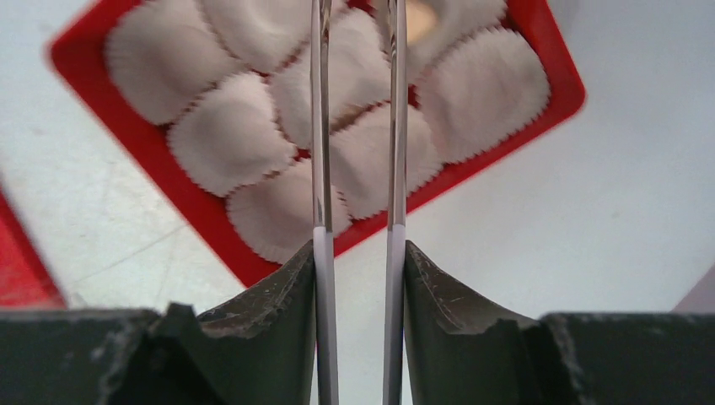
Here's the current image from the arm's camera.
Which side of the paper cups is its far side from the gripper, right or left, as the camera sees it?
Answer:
Left
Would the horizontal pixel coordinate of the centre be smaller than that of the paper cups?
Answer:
No
